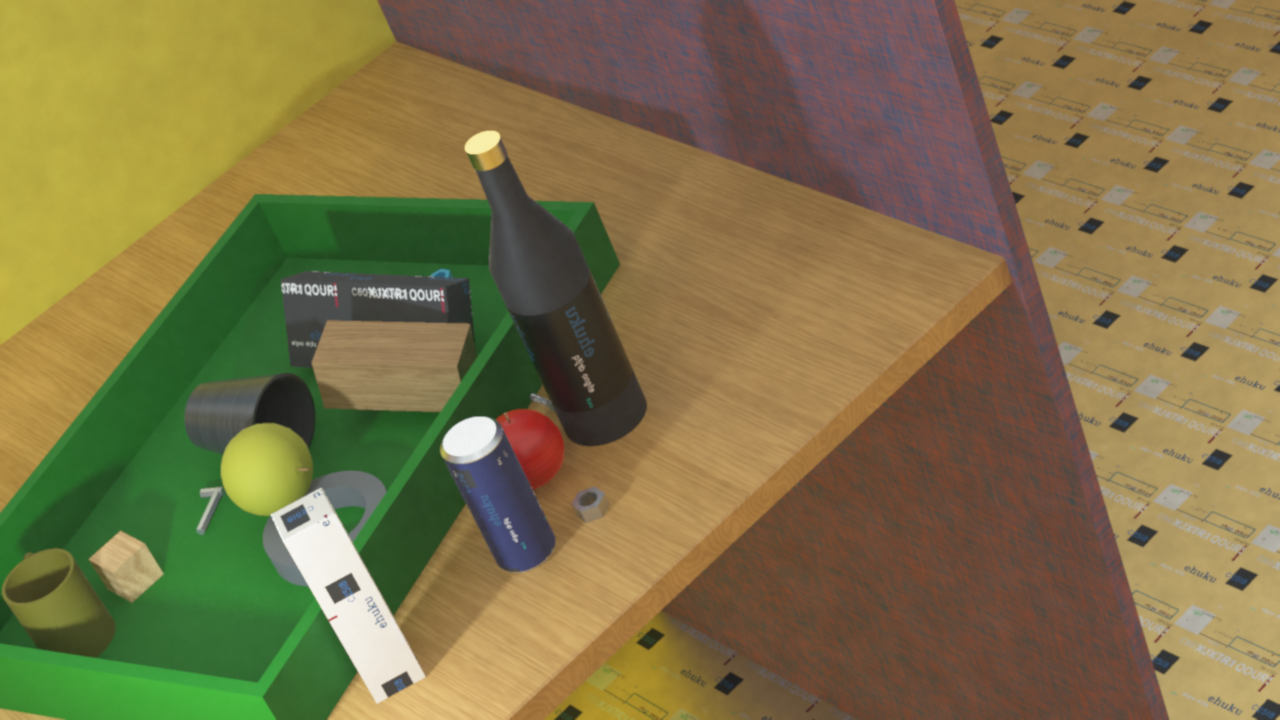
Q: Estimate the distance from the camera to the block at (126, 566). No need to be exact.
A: 7 feet.
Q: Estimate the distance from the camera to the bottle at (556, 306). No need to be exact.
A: 7 feet.
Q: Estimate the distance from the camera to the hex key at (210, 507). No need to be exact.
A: 8 feet.
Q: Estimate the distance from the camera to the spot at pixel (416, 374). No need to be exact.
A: 7 feet.
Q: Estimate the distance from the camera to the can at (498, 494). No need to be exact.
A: 7 feet.
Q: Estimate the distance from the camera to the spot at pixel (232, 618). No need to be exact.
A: 7 feet.
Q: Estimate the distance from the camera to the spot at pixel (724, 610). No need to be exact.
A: 11 feet.
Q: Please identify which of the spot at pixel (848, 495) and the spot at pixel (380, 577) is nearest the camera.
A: The spot at pixel (380, 577).
